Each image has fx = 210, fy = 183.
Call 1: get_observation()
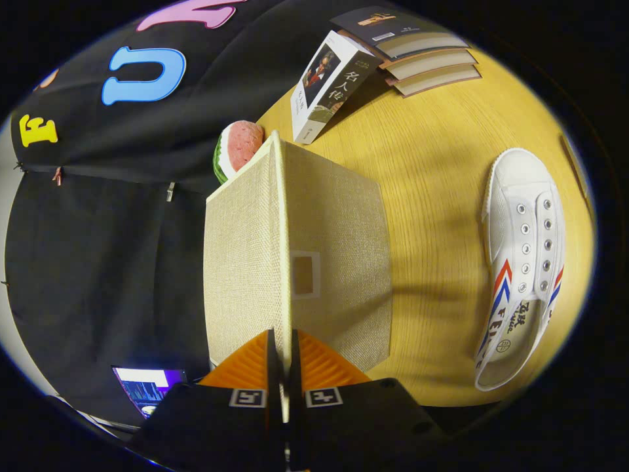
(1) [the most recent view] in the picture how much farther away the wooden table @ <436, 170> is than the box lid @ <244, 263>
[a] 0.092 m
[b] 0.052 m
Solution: [b] 0.052 m
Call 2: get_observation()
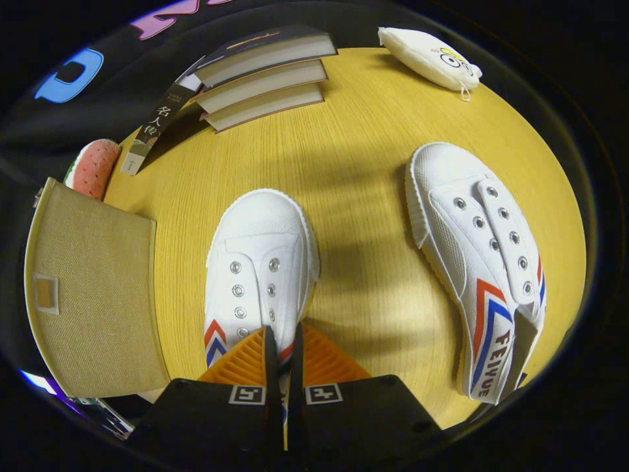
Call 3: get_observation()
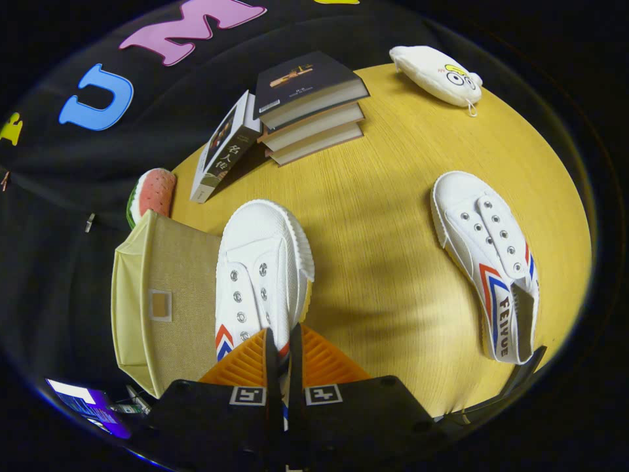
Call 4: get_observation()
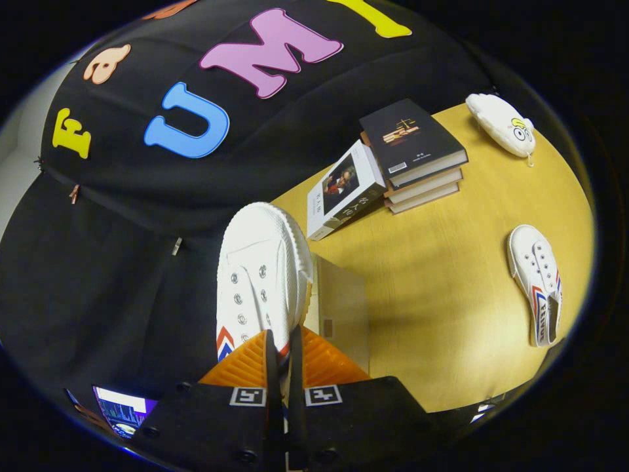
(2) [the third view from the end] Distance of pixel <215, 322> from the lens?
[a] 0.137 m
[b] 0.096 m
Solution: [a] 0.137 m
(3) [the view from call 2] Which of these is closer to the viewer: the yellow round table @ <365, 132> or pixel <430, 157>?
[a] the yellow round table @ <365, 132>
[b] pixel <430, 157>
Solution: [b] pixel <430, 157>
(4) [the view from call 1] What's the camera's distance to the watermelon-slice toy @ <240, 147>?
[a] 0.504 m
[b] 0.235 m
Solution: [a] 0.504 m
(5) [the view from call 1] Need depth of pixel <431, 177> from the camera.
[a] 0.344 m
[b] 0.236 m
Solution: [b] 0.236 m
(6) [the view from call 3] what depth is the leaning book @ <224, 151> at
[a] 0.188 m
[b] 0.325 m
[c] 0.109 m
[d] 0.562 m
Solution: [b] 0.325 m
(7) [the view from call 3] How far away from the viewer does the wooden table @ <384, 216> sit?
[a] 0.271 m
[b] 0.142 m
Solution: [a] 0.271 m
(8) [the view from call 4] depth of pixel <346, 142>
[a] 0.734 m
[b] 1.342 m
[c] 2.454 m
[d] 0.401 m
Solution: [a] 0.734 m
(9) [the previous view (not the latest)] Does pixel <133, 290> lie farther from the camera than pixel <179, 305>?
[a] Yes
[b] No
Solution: [a] Yes
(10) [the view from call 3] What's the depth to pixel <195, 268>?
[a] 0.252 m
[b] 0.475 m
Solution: [a] 0.252 m
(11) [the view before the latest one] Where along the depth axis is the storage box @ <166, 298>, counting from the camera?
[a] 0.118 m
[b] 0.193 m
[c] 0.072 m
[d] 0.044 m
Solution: [b] 0.193 m
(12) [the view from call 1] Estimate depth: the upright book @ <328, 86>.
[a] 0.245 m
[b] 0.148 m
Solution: [a] 0.245 m
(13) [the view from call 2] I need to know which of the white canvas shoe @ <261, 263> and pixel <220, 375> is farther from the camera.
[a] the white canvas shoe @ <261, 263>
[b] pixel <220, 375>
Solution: [a] the white canvas shoe @ <261, 263>
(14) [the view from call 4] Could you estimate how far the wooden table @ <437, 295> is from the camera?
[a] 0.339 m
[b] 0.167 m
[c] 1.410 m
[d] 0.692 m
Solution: [a] 0.339 m
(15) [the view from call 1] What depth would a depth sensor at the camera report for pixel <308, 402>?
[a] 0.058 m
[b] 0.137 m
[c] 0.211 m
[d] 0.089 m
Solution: [a] 0.058 m
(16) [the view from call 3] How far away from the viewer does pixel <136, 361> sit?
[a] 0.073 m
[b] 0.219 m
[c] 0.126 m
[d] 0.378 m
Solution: [b] 0.219 m
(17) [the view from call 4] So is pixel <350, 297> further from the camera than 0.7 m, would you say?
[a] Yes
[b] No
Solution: [b] No
